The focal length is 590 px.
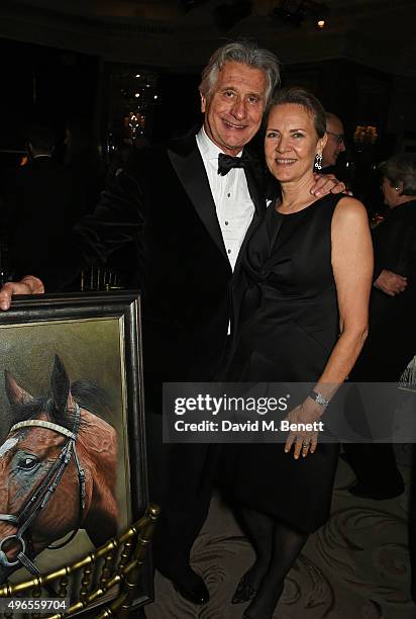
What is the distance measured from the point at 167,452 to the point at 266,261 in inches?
29.1

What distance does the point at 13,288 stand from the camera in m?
1.23

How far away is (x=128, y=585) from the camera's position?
113 cm

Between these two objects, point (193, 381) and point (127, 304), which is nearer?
point (127, 304)

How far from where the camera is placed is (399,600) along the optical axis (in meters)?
2.17

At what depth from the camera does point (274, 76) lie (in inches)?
75.8

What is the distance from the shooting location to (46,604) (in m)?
1.07

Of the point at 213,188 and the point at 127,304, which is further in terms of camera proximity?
the point at 213,188

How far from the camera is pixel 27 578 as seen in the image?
110cm

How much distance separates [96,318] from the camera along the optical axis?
3.92 feet

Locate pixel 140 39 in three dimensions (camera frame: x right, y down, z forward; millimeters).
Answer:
(-1133, -4540, 9875)

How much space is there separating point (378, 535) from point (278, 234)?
5.13 feet

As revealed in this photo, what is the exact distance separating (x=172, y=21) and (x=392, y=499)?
29.5 ft

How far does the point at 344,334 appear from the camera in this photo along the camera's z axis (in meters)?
1.75

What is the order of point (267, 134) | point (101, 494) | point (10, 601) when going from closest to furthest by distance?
point (10, 601) → point (101, 494) → point (267, 134)

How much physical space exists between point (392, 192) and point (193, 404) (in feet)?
6.09

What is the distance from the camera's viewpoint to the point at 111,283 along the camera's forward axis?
3.29 meters

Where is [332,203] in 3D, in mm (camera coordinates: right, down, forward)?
(378, -320, 1773)

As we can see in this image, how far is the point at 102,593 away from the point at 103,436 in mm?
292

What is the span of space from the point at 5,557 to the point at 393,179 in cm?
277

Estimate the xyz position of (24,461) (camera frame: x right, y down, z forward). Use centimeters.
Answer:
(-34, 28, 108)

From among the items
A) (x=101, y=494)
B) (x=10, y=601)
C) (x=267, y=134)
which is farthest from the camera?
(x=267, y=134)

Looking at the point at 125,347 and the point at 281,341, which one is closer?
the point at 125,347
